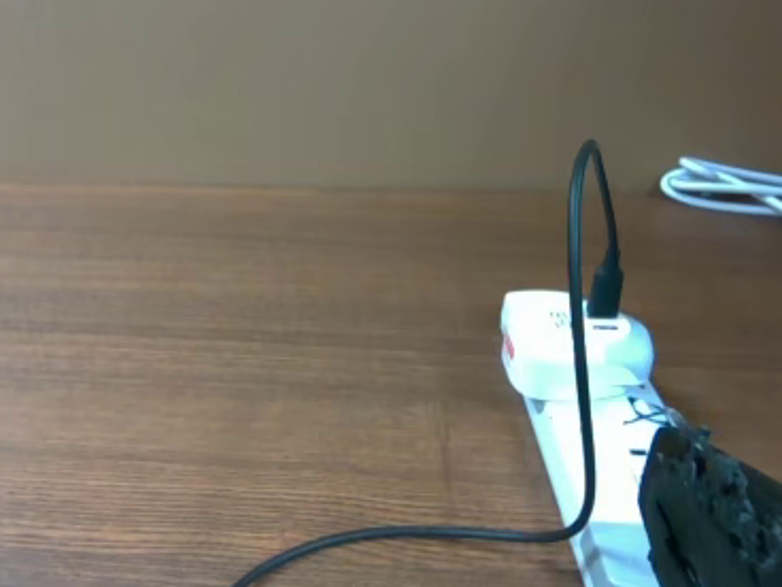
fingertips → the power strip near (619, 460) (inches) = 10.7
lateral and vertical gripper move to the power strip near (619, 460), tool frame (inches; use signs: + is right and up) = [5.5, -6.5]
